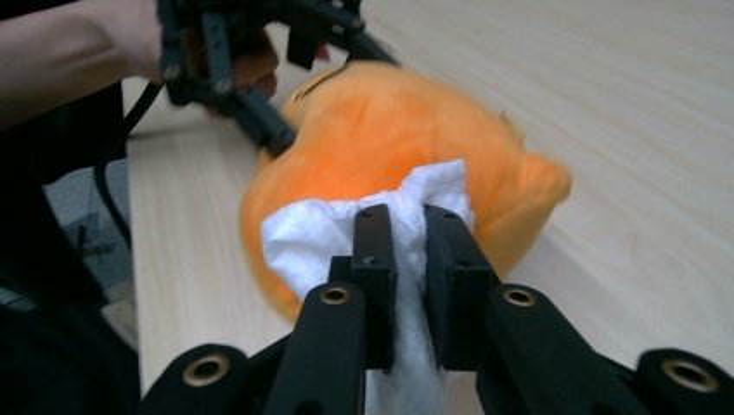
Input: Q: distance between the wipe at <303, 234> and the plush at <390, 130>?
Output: 43 millimetres.
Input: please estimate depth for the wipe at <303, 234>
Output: 86 millimetres.
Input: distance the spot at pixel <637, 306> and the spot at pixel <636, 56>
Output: 229 millimetres.
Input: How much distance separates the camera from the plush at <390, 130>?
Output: 110 millimetres.
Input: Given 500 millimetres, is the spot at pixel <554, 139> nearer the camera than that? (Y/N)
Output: Y.
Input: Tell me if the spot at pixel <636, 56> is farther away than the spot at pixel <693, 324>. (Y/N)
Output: Y.
